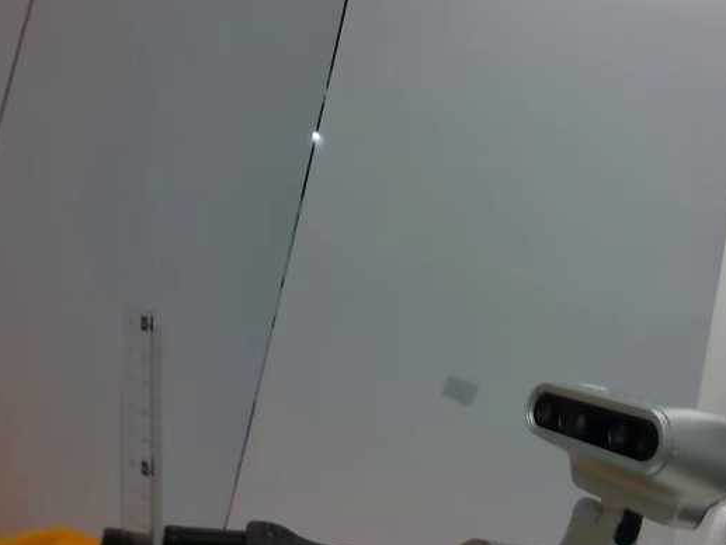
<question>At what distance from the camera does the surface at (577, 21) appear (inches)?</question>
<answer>It's roughly 32.3 inches from the lens.</answer>
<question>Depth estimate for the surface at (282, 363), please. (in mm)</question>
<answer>Its depth is about 842 millimeters.</answer>
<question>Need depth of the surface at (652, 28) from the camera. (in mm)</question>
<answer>Looks like 799 millimeters.</answer>
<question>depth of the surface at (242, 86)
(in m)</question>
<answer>About 0.727 meters.</answer>
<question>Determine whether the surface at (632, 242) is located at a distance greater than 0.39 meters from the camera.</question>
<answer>yes</answer>
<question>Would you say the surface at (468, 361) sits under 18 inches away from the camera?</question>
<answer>no</answer>
